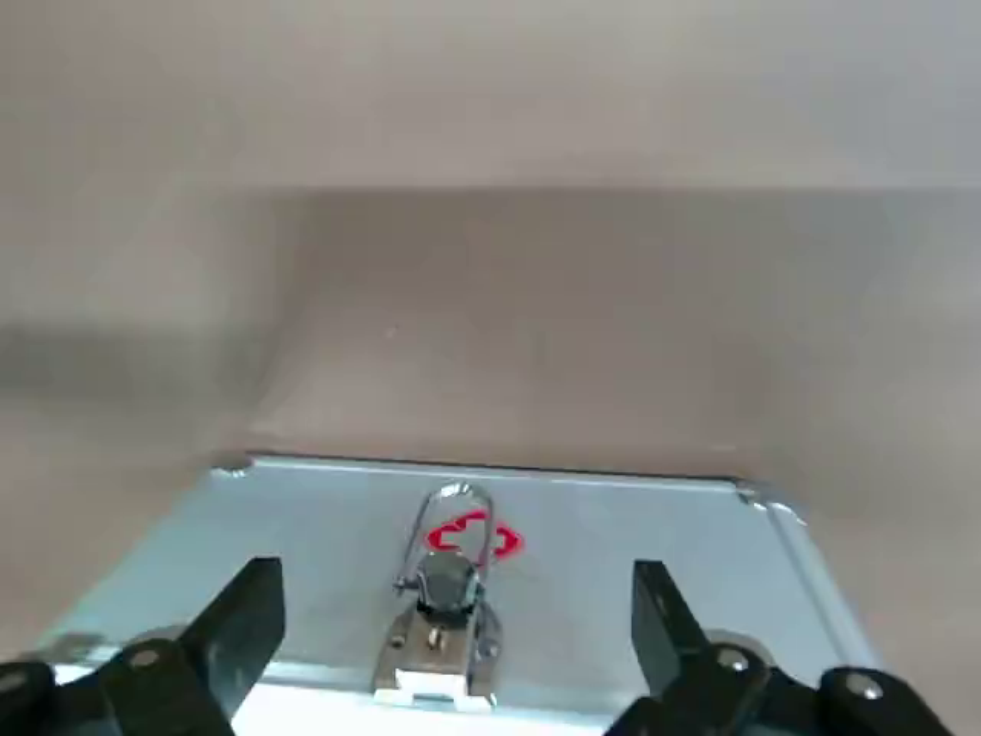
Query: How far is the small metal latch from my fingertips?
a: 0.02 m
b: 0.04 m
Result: b
